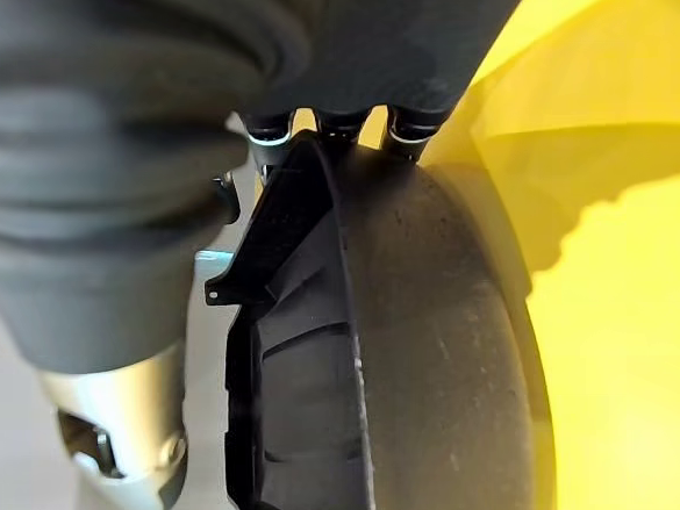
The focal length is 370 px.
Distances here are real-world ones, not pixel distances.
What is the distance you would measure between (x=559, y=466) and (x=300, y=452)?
0.120m

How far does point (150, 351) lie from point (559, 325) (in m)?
0.124

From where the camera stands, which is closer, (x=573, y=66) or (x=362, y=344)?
(x=362, y=344)

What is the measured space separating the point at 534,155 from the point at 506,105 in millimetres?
25

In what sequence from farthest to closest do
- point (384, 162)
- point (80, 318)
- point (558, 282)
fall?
point (558, 282), point (384, 162), point (80, 318)

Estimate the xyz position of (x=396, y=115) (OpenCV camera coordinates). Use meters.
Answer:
(0.016, -0.040, 0.111)

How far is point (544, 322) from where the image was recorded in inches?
5.11

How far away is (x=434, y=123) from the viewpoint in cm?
11.0

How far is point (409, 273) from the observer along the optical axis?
85 mm

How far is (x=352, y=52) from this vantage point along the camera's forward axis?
0.237 feet

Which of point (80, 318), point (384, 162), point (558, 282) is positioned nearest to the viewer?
point (80, 318)

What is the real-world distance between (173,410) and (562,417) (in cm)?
12.0

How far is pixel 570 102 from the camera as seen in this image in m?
0.131

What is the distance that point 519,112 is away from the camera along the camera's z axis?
0.477ft

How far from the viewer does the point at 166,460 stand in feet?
0.316

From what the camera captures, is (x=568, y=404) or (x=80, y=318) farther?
(x=568, y=404)

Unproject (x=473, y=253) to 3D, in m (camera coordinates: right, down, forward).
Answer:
(0.037, 0.000, 0.105)

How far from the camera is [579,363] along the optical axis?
0.120 meters

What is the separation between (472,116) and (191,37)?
141 mm

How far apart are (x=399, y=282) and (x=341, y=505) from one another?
0.456ft

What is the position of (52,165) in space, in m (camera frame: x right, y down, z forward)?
(-0.036, -0.011, 0.044)

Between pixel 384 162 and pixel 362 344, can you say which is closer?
pixel 362 344

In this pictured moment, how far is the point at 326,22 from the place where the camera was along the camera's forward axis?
2.50 inches
